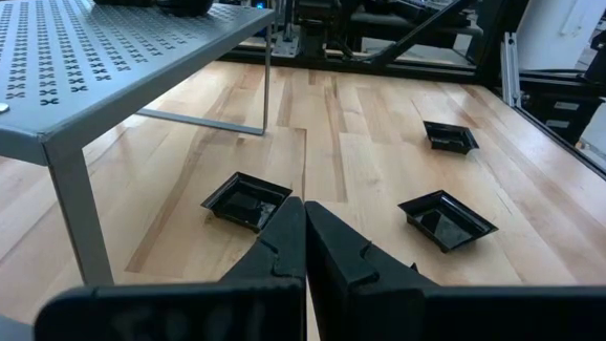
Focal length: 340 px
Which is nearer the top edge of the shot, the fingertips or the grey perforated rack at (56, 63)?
The grey perforated rack at (56, 63) is closer to the top edge than the fingertips.
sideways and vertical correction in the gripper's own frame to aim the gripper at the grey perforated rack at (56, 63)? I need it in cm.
Go 13.0 cm to the left and 4.0 cm up.
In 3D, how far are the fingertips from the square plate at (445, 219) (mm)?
I estimate 261 mm.
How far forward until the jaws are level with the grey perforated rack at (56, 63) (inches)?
Around 3.6 in to go.
